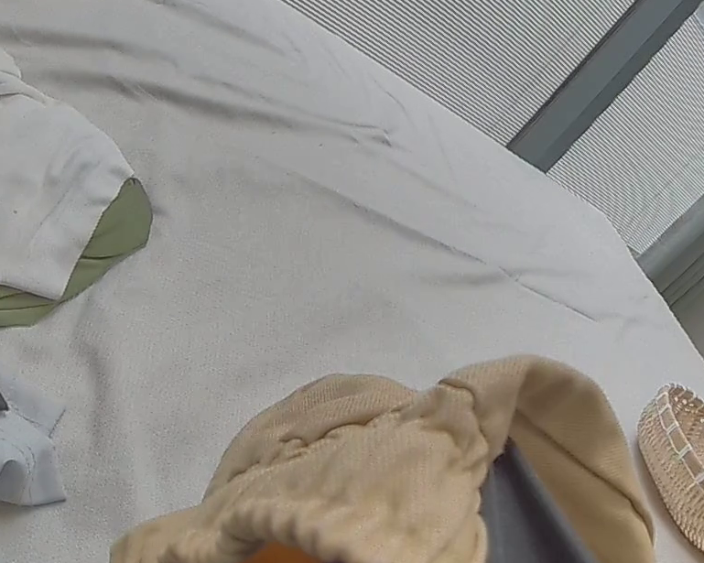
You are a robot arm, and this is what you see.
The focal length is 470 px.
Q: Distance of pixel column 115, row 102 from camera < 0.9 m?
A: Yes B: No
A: A: Yes
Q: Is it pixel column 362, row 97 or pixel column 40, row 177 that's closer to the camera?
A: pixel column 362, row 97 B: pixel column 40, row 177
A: B: pixel column 40, row 177
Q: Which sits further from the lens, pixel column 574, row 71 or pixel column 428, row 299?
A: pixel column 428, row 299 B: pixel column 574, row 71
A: B: pixel column 574, row 71
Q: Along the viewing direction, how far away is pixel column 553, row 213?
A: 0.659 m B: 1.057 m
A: B: 1.057 m
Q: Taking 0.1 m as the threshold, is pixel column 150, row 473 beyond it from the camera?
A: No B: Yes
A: B: Yes
